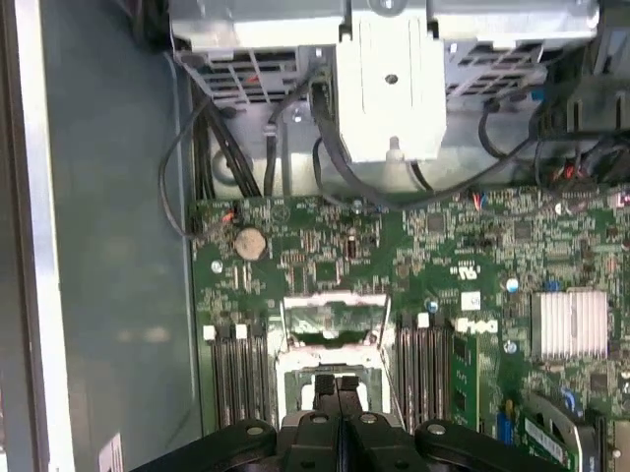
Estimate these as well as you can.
Relative to the camera, the green board at 296,247 sits at a depth of 25.9 centimetres.
The photo places the cpu cover at 332,306 at a depth of 26.1 centimetres.
Depth comparison of pixel 143,298 and pixel 398,370: the farther is pixel 398,370.
From the viewpoint of this photo, pixel 453,18 is 17.4 centimetres away.
The depth of pixel 590,362 is 26.4 centimetres.
The distance between the lens and pixel 559,329 is 25.3 centimetres.
Along the camera's viewing axis, pixel 213,227 is 24.6 centimetres out.
From the lens, pixel 240,271 is about 26.0 centimetres away.
